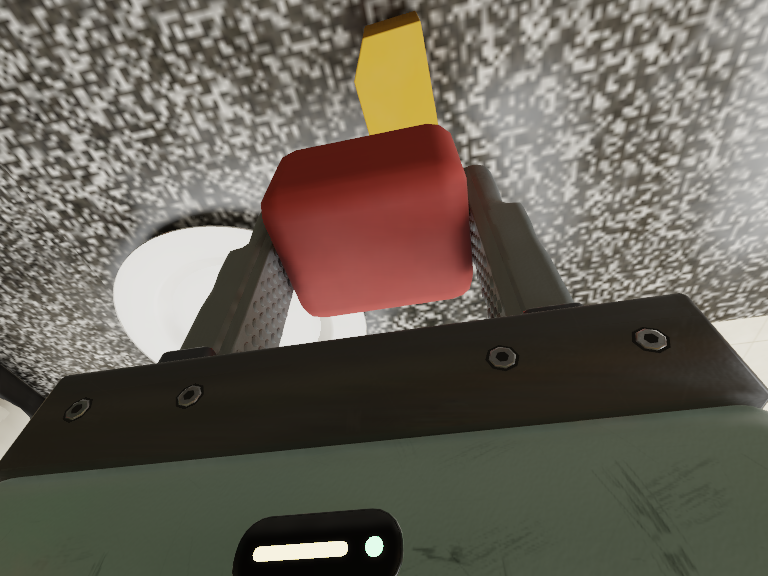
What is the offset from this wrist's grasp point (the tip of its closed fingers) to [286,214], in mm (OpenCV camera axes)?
(-24, 10, -39)

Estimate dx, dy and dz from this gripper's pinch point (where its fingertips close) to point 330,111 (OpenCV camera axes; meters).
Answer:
(-0.041, -0.113, 0.176)

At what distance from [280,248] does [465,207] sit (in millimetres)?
55

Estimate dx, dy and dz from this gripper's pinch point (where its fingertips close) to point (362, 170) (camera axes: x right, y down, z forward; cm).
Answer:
(-0.3, -0.2, -4.0)

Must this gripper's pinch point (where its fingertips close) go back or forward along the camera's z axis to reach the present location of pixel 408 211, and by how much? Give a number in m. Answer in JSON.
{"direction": "back", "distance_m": 0.040}

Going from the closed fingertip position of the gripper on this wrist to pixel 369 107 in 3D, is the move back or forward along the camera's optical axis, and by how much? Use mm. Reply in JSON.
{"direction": "forward", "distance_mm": 131}

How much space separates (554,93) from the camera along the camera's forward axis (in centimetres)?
31.8

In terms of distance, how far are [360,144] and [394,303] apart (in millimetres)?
51

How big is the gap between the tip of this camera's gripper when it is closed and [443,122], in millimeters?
217

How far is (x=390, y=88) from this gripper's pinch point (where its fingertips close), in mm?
162

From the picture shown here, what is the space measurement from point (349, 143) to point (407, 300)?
0.174 feet

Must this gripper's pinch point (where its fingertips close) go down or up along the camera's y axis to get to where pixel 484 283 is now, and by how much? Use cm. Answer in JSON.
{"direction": "down", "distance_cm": 2.9}

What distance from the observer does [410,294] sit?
0.129 meters

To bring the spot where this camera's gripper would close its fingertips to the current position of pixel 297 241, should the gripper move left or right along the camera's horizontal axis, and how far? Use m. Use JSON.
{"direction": "left", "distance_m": 0.022}

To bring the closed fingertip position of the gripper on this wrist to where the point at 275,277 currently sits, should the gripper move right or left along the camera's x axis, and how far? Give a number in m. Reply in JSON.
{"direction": "left", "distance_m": 0.030}

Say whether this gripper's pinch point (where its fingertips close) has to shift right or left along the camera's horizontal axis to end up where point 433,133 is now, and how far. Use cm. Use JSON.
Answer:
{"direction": "right", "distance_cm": 1.7}

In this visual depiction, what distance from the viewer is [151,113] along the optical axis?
0.326 m

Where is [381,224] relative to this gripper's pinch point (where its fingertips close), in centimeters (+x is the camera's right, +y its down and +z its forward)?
(0.2, 1.2, -3.8)

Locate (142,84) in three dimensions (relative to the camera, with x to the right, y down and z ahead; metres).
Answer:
(-0.187, -0.157, 0.312)

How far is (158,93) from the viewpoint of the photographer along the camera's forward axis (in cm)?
31.6
